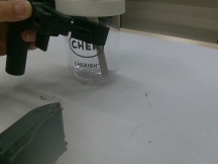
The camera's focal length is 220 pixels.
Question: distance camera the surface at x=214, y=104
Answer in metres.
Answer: 0.246m

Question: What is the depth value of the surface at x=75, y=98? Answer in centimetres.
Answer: 28.4cm

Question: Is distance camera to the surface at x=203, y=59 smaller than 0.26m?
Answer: no

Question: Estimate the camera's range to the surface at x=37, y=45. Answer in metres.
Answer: 0.281m

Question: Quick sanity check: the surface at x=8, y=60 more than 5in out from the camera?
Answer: yes

